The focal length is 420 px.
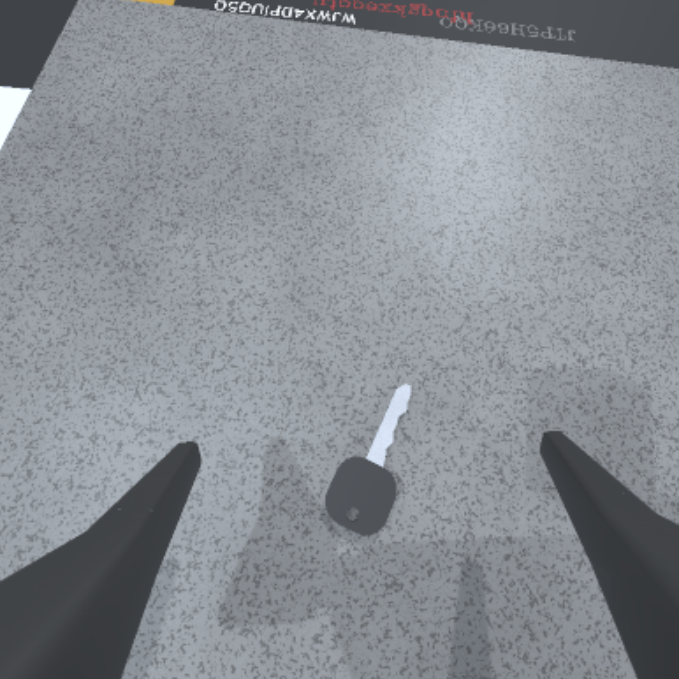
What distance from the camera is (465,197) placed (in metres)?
0.17

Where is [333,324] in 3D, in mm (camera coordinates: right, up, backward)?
(-2, 6, -155)

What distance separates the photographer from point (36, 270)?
0.16m

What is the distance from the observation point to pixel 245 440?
146 mm

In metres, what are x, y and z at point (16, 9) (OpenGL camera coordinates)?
(-0.156, 0.161, -0.201)

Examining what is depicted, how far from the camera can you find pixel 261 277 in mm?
161

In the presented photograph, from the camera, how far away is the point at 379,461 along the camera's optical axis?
140mm

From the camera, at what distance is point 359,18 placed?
7.75 inches

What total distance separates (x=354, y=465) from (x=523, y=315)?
8.3 cm

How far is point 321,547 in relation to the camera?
13.7cm

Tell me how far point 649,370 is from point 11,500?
0.22 m

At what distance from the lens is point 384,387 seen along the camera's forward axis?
0.15 metres

